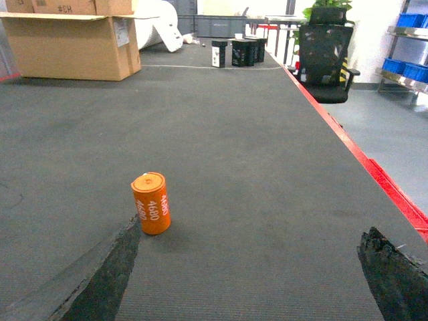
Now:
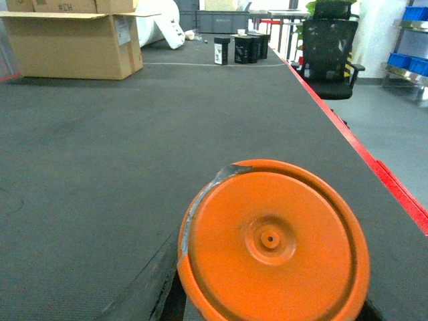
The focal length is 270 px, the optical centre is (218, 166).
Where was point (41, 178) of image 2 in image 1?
[40, 173]
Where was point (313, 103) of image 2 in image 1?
[309, 105]
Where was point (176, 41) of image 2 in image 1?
[174, 44]
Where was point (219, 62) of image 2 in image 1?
[217, 65]
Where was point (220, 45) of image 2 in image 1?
[217, 48]
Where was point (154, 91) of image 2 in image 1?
[152, 92]
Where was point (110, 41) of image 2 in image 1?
[109, 43]
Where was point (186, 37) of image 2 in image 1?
[184, 40]
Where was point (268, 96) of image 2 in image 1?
[264, 98]
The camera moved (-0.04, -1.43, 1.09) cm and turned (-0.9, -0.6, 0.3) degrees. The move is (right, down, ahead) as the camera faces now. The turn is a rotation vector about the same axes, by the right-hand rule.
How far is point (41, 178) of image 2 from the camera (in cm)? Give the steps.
Match in image 1: (40, 173)
Lens distortion: small
Without the rotation = (40, 173) rotated by (0.9, 0.6, -0.3) degrees = (44, 170)
Shift in y = 170 - 178 = -8 px, too small to triangulate
Depth: about 51.6 cm
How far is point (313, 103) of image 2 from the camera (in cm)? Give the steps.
Match in image 1: (309, 105)
Lens distortion: small
Without the rotation = (309, 105) rotated by (0.9, 0.6, -0.3) degrees = (312, 100)
Shift in y = 100 - 103 = -3 px, too small to triangulate
Depth: about 92.1 cm
